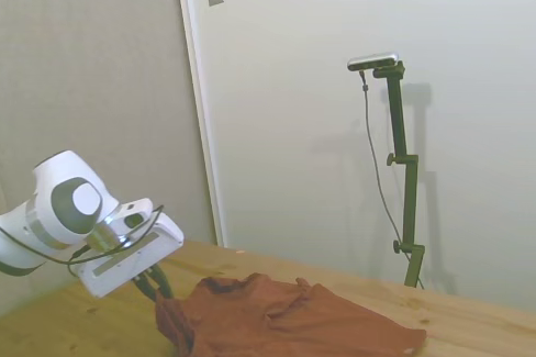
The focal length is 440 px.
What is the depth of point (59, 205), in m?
0.64
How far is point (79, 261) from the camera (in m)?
0.80
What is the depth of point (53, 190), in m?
0.65
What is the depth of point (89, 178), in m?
0.74
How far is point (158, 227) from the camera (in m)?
0.78
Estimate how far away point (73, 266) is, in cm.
80.1
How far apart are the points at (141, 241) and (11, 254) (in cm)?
21.1
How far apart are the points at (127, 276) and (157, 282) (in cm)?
5.6
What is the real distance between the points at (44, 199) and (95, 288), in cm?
23.2
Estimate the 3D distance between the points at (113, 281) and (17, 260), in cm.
18.5
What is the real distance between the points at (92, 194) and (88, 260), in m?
0.15
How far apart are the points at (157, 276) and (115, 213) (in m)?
0.15
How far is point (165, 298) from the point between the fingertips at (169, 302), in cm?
2.1
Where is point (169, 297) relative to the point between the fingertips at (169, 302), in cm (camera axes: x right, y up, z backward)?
0.2, 1.5, 1.6
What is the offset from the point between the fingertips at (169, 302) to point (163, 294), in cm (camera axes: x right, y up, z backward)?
-1.0, 1.9, 1.9
